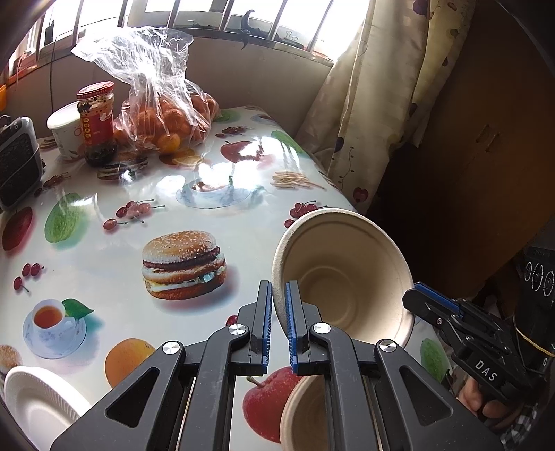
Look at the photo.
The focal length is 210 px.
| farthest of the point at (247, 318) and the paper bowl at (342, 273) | The paper bowl at (342, 273). |
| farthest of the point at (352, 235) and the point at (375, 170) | The point at (375, 170). |
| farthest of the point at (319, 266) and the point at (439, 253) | The point at (439, 253). |
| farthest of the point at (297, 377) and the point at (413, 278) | The point at (413, 278). |
